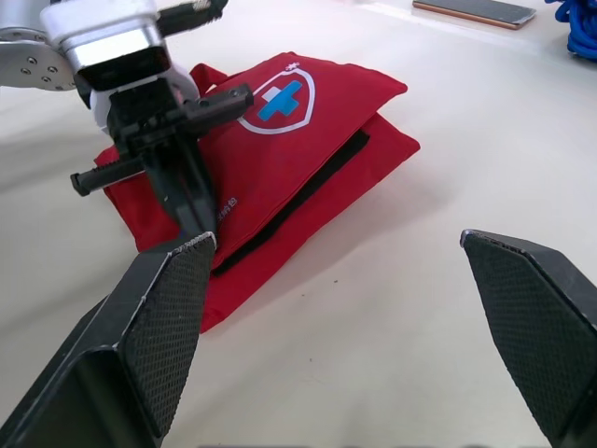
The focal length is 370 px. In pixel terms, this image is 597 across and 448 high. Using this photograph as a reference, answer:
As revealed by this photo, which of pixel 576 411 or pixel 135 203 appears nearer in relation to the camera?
pixel 576 411

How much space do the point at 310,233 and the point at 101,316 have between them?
160mm

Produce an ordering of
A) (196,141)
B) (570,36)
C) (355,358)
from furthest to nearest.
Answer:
(570,36), (196,141), (355,358)

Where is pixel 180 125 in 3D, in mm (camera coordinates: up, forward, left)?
(60, 220, 72)

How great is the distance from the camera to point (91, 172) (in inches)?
8.77

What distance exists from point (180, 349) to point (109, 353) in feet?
0.07

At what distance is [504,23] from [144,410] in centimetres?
56.5

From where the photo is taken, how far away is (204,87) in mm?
297

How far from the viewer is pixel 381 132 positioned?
0.771ft

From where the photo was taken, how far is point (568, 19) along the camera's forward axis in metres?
0.39

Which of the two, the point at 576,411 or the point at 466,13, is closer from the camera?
the point at 576,411

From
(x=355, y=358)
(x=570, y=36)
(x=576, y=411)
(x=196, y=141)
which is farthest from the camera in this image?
(x=570, y=36)

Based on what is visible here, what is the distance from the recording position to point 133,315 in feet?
0.20

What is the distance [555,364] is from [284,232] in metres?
0.16

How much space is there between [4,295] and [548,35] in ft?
1.95

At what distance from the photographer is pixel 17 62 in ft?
0.82

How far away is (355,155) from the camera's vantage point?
0.749ft

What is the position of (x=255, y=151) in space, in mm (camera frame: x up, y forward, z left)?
(45, 226, 28)

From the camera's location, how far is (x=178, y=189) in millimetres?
214

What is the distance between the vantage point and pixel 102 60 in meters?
0.16

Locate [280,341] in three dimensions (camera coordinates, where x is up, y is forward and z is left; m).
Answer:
(-0.061, 0.187, 0.010)

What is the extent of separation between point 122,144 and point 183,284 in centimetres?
17.8

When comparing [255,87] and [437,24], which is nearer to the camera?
[255,87]
